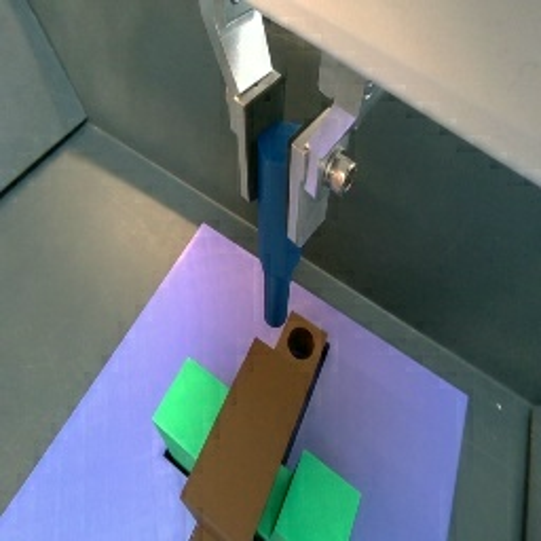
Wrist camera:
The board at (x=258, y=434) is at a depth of 0.14 metres.
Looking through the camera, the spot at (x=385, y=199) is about 0.28 metres away.
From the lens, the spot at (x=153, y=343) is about 0.24 metres away.
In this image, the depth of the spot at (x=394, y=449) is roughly 0.21 metres.
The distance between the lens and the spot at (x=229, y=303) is 0.26 metres.
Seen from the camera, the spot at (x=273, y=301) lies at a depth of 0.19 metres.
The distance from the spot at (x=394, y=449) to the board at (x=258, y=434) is 0.12 metres.
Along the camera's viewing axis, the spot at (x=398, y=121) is 0.24 metres out.
